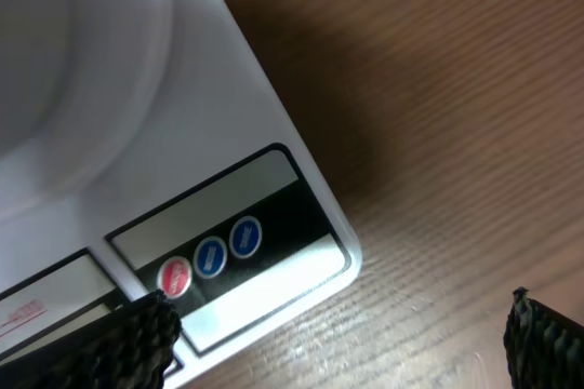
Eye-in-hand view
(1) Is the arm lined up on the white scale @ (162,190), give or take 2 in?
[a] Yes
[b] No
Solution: b
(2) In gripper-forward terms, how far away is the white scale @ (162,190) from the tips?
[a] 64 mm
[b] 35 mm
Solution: b
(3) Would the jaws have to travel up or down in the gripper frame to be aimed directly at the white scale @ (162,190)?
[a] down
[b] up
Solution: b
